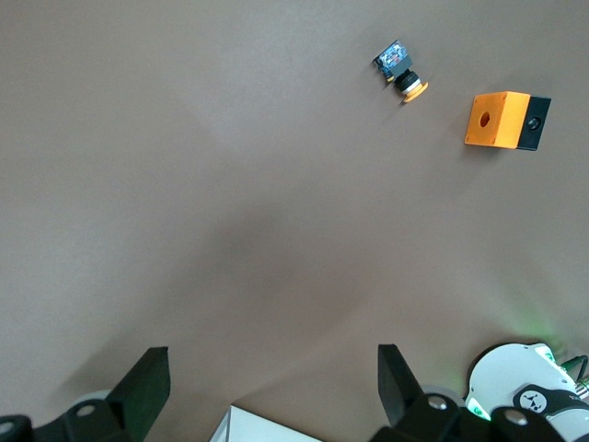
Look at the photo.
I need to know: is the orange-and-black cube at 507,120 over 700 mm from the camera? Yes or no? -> No.
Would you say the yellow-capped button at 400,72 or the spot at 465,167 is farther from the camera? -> spot at 465,167
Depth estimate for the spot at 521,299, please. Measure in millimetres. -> 637
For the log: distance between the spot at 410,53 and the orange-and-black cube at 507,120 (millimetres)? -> 161
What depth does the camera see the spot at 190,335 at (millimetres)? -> 586
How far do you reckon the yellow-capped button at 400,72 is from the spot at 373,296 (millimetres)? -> 352
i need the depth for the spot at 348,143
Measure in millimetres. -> 530
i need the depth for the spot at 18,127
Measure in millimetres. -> 476
